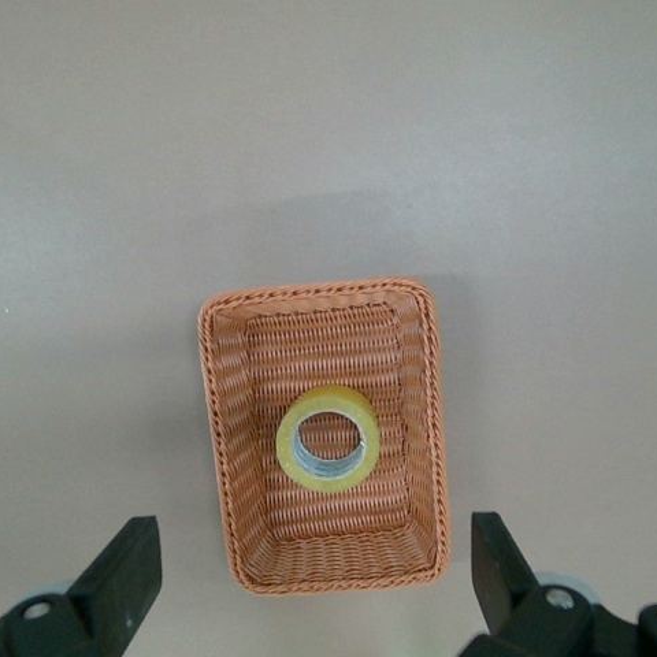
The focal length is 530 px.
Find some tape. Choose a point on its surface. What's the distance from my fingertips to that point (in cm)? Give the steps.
Where the fingertips would meet: pixel (316, 523), depth ≈ 16.4 cm
Tape: pixel (327, 475), depth ≈ 58.5 cm
Forward = object depth - fingertip depth = 58.5 - 16.4 = 42.1 cm
Right of the fingertips ≈ -1.5 cm
Down from the fingertips ≈ 10.0 cm
Distance = √(forward² + right² + down²) = √(42.1² + (-1.5)² + 10.0²) = 43.3 cm
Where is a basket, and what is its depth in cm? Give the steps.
Position in the image: (273, 342)
Edge pixels: (314, 285), (340, 589)
Span in pixels = √((340 - 314)² + (589 - 285)²) = 305 px
True span ≈ 33.4 cm
Distance from the camera = focal length × true span / span in pixels = 530 × 33.4 / 305 = 58.0 cm
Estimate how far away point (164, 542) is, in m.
0.647
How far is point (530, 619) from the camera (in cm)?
9.9
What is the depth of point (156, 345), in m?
0.611
